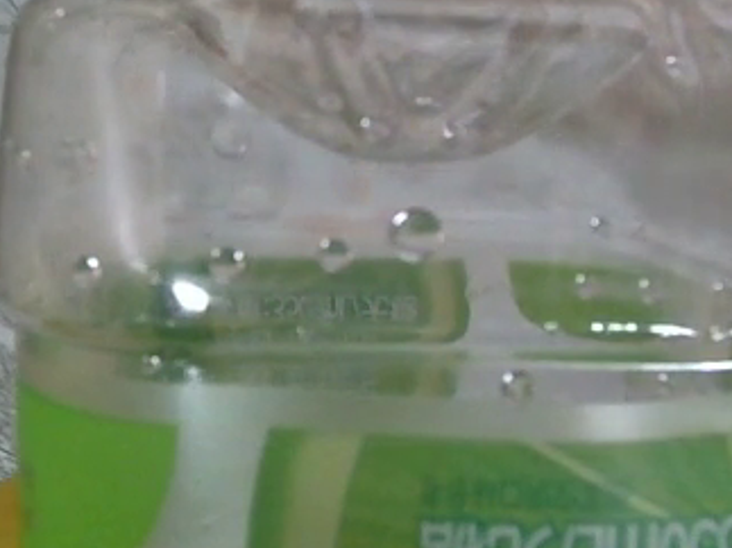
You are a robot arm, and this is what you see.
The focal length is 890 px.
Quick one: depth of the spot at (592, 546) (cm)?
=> The estimated depth of the spot at (592, 546) from the camera is 5.2 cm.
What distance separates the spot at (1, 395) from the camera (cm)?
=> Looking through the camera, the spot at (1, 395) is about 38.8 cm away.
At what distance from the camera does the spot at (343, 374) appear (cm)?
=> The photo places the spot at (343, 374) at a depth of 5.4 cm.
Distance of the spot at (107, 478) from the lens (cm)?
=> The range from the camera to the spot at (107, 478) is 5.5 cm.
